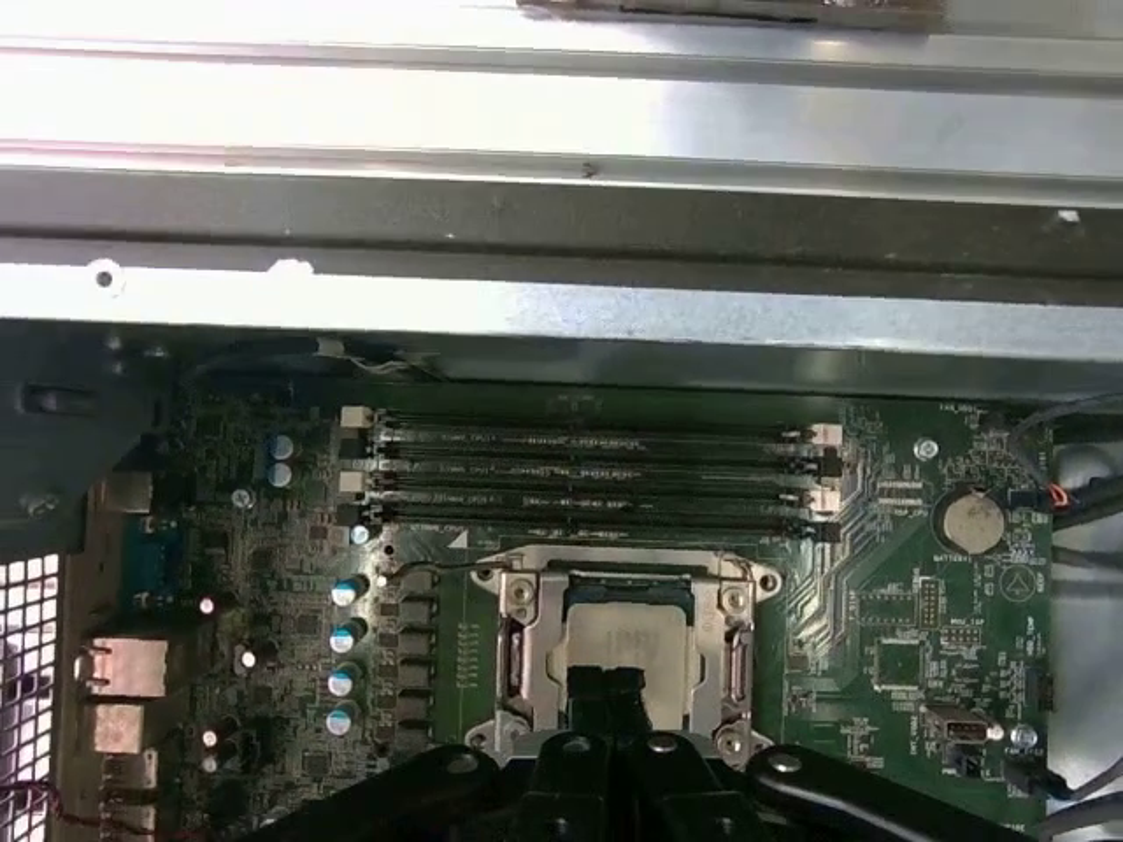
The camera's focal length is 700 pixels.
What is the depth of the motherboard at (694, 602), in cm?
22.9
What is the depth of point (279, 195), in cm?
8.3
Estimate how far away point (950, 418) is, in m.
0.232
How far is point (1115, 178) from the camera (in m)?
0.256
